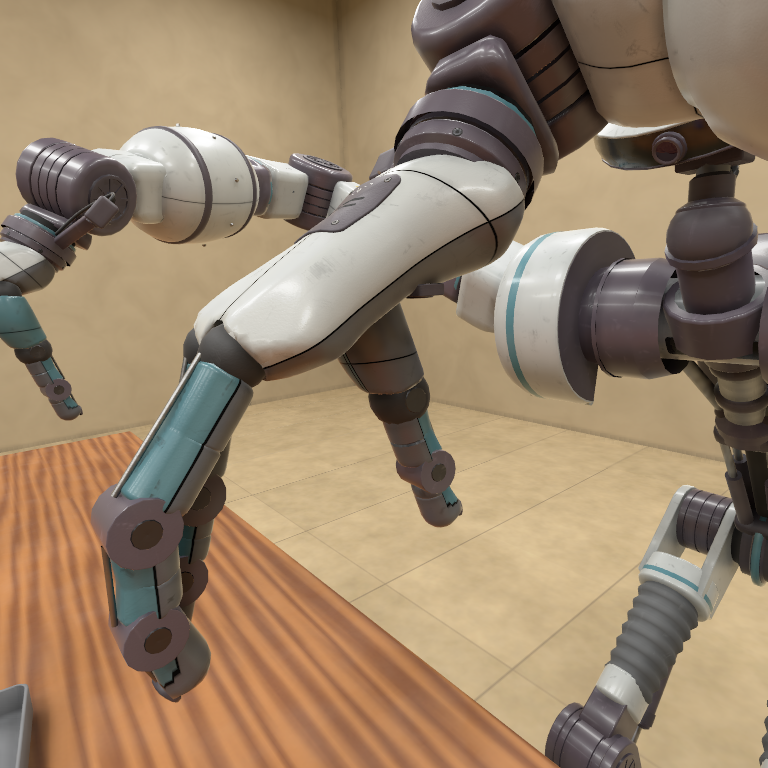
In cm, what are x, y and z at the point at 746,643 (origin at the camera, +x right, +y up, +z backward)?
(114.0, -81.6, -155.8)

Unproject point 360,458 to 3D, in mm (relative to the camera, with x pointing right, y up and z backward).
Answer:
(-162, -512, -3407)

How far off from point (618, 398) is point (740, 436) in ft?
10.291

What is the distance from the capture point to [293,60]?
16.411 feet

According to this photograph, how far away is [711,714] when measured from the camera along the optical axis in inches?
51.61

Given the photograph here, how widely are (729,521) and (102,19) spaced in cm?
524.6

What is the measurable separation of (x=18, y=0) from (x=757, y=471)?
5.215 metres

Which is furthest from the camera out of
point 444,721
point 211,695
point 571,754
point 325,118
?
point 325,118

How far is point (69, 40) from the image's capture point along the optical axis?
150.79 inches

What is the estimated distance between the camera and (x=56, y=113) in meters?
3.833

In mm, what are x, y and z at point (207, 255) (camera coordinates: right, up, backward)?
(-1672, 1217, -4693)

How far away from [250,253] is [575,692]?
15.015 feet

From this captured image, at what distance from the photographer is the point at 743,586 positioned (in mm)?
1843

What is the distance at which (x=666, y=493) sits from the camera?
2662 millimetres

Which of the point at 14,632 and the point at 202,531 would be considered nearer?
the point at 202,531

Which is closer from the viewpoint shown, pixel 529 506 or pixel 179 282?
pixel 529 506

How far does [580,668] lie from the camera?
1484 millimetres

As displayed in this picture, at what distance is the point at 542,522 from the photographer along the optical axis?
239.6cm

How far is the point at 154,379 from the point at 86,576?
166.74 inches

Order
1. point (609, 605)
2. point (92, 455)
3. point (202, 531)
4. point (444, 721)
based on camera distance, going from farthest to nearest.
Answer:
point (609, 605), point (92, 455), point (444, 721), point (202, 531)

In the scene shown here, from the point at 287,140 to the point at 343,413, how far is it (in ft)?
9.381

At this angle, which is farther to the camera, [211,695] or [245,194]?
[245,194]

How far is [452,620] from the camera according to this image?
1720 mm
